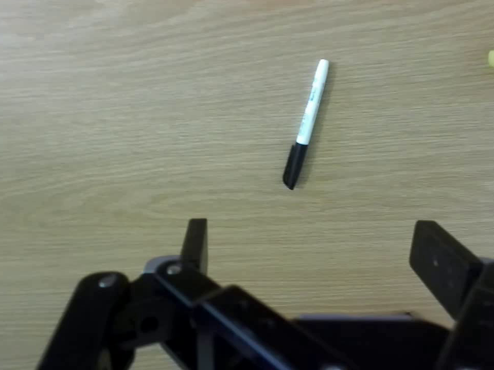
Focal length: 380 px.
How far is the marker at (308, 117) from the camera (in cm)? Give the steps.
Real size ≈ 13.7 cm
Edges: (287, 187), (327, 60)
Size in the image = √((327 − 287)² + (187 − 60)²) = 133 px
Distance = focal length × real size ÷ size in the image = 380 × 13.7 ÷ 133 = 39.1 cm
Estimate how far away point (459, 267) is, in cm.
12.7
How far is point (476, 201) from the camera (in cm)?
43.5
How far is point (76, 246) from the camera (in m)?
0.45
